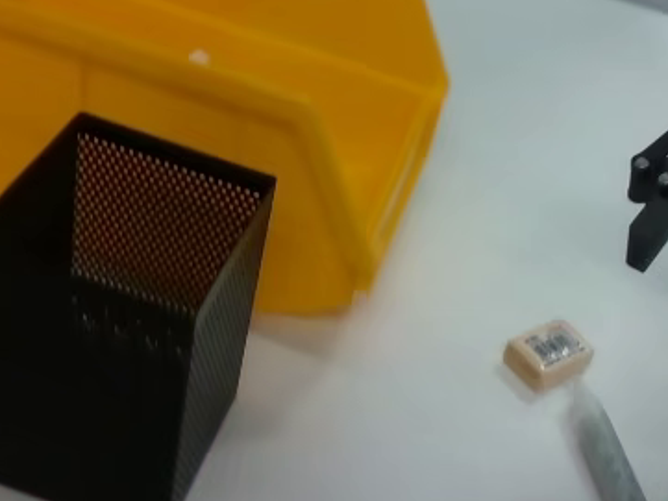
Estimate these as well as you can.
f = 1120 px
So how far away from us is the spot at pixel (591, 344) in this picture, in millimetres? Approx. 504 mm.
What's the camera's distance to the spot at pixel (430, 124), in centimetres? Approx. 52.2 cm.
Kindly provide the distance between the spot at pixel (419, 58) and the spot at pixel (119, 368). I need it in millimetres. Approx. 240 mm.
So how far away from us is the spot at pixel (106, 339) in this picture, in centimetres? Approx. 33.4 cm.
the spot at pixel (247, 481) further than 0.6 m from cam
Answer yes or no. No.
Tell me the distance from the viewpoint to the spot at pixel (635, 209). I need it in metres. Approx. 0.587 m.
